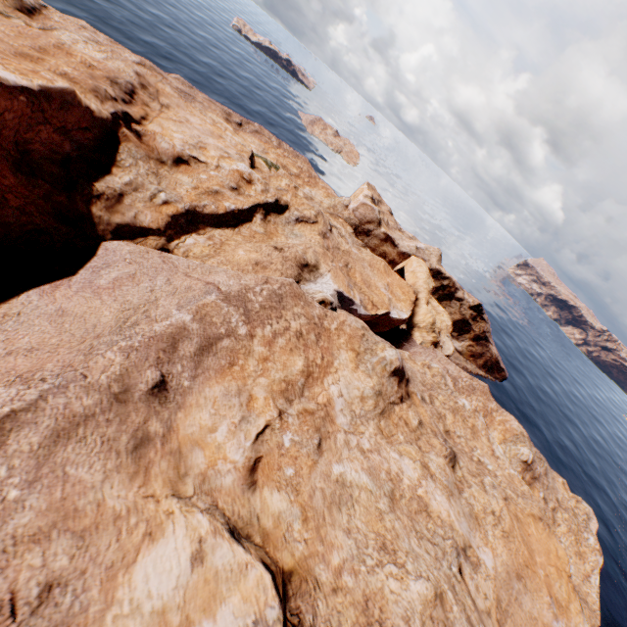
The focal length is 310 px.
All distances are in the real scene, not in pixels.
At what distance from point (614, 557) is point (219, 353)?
77.3 meters

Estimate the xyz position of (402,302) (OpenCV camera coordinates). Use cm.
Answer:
(1275, -162, 4509)

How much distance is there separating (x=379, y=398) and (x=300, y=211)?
24965 millimetres

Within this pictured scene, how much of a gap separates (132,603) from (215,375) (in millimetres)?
9386

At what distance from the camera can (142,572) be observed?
34.4 ft

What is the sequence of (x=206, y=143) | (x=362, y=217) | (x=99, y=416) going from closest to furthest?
1. (x=99, y=416)
2. (x=206, y=143)
3. (x=362, y=217)

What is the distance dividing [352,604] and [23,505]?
13.5m

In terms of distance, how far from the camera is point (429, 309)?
2082 inches

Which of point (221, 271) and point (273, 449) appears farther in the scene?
point (221, 271)

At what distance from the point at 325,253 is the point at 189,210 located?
1390 centimetres

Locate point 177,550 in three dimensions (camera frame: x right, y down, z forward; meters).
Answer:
(-4.97, 8.67, 11.48)

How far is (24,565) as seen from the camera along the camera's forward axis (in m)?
9.14

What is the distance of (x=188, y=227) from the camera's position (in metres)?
27.4

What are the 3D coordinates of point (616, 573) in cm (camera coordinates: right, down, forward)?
(4890, 4195, 5056)

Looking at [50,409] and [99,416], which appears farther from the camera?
[99,416]

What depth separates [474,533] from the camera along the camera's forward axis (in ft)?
71.2

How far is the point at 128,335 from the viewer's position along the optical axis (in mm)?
15633

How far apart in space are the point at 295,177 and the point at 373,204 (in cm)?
1732

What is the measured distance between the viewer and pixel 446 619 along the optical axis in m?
14.8

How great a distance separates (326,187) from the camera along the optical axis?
64125mm

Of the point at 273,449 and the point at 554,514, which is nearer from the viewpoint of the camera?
the point at 273,449

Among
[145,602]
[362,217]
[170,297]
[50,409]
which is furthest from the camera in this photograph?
[362,217]

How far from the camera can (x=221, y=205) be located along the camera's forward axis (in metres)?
29.9
